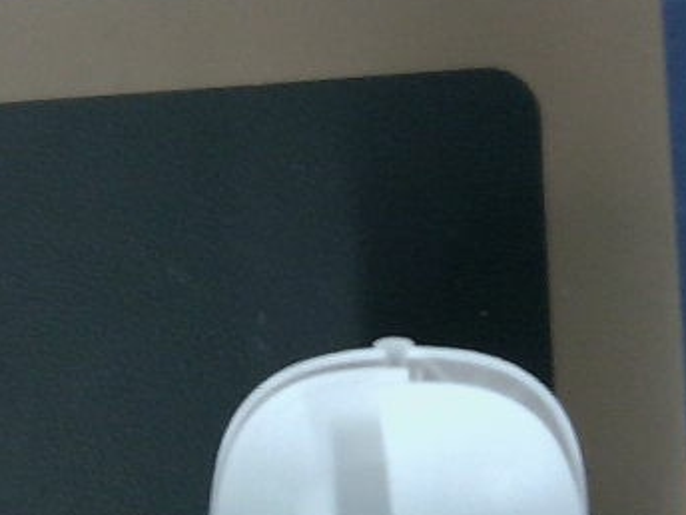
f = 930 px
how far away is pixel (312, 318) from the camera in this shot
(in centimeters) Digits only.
20.1
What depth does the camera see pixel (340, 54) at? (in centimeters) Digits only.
19.7
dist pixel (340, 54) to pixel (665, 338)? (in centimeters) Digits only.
9.4
